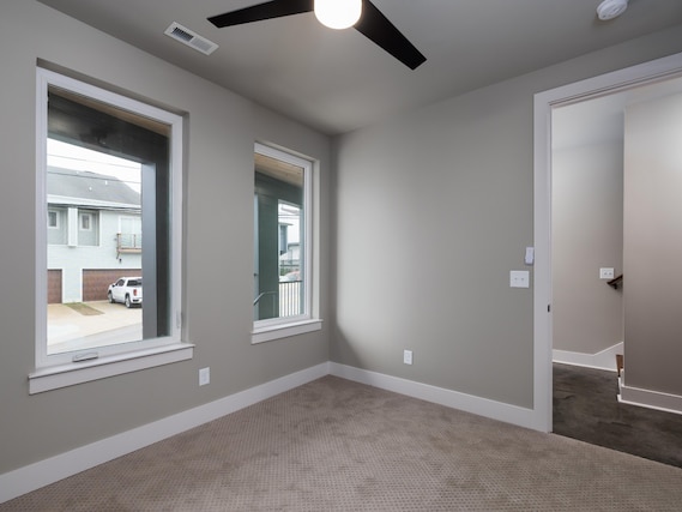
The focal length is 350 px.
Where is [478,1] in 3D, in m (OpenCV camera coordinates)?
(0.73, -1.34, 1.85)

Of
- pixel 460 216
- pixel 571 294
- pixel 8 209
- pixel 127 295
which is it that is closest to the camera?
pixel 8 209

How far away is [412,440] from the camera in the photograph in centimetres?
237

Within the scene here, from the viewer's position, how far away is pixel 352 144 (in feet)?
12.0

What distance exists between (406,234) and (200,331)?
6.31 feet

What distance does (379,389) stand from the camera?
3367mm

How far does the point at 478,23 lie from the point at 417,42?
0.36 m

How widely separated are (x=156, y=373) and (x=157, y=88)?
6.33 feet

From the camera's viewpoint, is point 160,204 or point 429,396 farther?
point 429,396

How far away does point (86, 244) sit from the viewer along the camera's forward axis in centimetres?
223

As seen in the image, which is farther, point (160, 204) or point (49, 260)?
point (160, 204)

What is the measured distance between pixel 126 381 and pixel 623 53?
3.76m

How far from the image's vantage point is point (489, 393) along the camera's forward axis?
2750 mm

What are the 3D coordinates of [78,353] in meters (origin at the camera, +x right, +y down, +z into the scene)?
(-1.57, 0.58, 2.13)

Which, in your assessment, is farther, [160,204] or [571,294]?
[571,294]

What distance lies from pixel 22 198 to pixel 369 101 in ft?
8.04

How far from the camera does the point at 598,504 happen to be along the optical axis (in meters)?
1.74

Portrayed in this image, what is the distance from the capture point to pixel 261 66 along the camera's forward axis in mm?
2482

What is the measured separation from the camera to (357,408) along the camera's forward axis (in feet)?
9.57

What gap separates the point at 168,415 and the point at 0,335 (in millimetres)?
1093

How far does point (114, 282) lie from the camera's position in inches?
93.1

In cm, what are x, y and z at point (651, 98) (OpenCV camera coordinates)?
(272, -138, 305)

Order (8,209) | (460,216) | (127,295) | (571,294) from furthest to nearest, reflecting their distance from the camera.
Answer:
(571,294)
(460,216)
(127,295)
(8,209)
